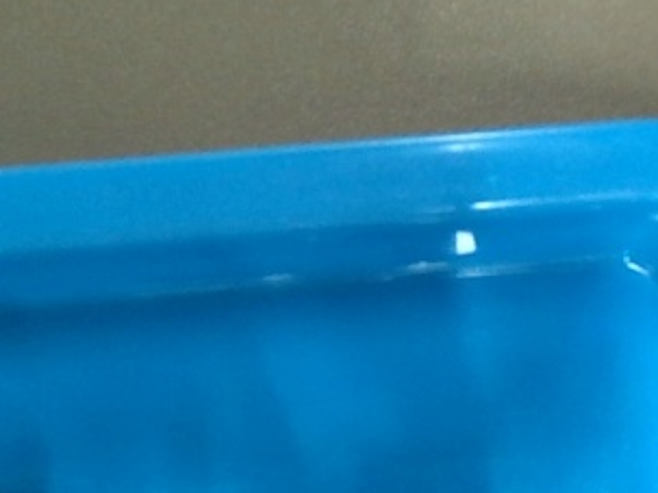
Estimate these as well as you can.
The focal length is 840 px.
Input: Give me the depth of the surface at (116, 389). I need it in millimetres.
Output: Approx. 170 millimetres.
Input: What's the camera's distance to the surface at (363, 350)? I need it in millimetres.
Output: Approx. 167 millimetres.
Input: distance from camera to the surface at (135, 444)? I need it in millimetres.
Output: Approx. 170 millimetres.
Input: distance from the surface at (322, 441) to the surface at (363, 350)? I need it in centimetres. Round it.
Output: Approx. 2 centimetres.
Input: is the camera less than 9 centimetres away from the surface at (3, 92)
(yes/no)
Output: No.
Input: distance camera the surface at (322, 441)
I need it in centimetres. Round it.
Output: Approx. 17 centimetres.
